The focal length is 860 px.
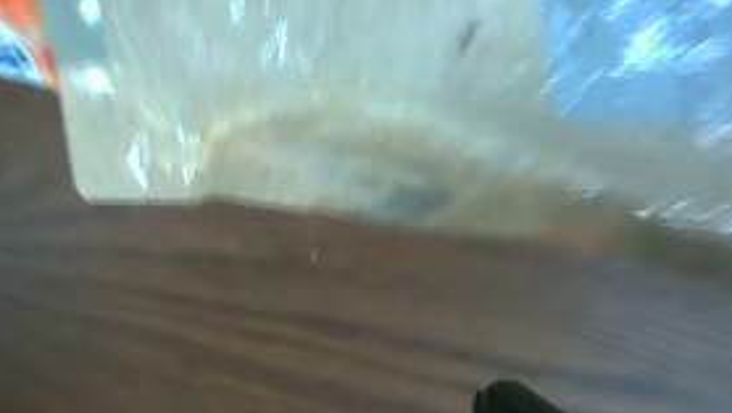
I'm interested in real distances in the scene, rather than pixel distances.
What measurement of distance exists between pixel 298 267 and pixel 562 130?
0.10 m

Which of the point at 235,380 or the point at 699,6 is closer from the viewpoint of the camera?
the point at 699,6

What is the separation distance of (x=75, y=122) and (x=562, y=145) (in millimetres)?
151

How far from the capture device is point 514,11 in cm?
17.7

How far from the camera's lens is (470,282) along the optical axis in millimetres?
226

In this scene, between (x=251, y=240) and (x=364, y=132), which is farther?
(x=251, y=240)

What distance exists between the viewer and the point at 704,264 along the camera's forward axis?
193 millimetres

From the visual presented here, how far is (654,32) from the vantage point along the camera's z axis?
0.17 metres

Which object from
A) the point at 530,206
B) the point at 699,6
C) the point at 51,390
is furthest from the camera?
the point at 51,390

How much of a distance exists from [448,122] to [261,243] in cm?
8.9

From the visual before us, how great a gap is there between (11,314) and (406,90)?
0.844ft

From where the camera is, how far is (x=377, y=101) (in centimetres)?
20.3

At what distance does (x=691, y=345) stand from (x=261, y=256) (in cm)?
11.9

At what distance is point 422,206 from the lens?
0.697ft

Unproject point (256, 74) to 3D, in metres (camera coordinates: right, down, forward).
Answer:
(-0.028, -0.034, 0.217)

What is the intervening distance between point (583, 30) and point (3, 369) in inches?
13.05

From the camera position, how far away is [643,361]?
0.21 metres

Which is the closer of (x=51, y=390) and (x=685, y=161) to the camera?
(x=685, y=161)

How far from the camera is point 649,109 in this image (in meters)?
0.17

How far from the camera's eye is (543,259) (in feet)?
0.70

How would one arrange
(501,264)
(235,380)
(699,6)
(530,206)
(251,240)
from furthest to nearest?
(235,380)
(251,240)
(501,264)
(530,206)
(699,6)

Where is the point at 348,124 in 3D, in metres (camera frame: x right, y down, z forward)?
(-0.005, -0.020, 0.210)

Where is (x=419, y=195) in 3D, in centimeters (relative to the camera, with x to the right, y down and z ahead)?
(1.2, -0.3, 21.1)
